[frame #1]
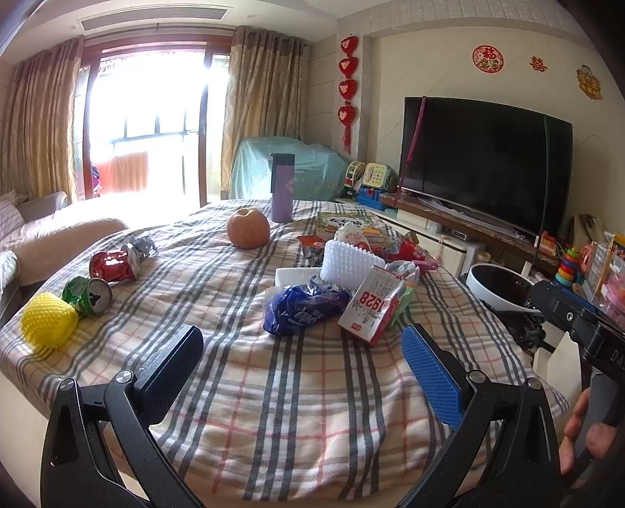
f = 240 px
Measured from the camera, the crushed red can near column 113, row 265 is 12.7 inches away.
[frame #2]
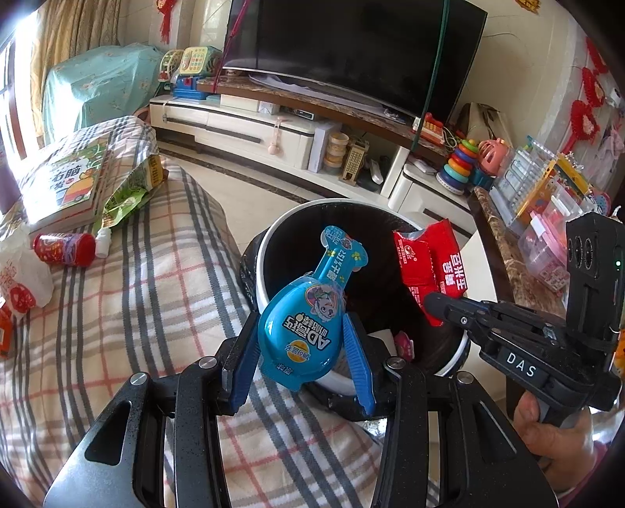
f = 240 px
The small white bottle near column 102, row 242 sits 6.8 inches from the camera.
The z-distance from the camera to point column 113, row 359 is 4.9 inches.
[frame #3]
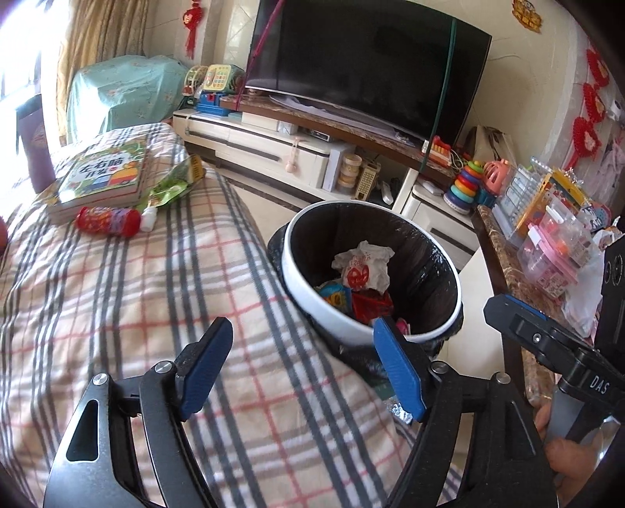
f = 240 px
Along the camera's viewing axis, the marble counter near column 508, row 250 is 18.1 inches out.
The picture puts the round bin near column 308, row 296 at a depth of 7.4 inches.
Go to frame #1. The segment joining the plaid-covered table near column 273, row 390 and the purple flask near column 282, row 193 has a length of 21.4 inches.
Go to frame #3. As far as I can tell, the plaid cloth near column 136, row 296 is 6.8 inches from the camera.
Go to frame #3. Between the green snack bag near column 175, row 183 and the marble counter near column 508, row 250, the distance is 29.0 inches.
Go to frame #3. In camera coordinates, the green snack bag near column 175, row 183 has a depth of 11.0 inches.
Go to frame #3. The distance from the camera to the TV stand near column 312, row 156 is 42.0 inches.
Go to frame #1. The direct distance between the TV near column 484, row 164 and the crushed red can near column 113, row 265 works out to 67.3 inches.
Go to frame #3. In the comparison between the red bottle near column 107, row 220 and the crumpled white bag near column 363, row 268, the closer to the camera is the red bottle.
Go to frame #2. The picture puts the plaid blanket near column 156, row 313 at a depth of 6.3 inches.
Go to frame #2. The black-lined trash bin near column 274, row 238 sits 8.1 inches from the camera.
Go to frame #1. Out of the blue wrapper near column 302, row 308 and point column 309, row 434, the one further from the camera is the blue wrapper near column 302, row 308.
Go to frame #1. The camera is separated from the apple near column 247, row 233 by 19.0 inches.
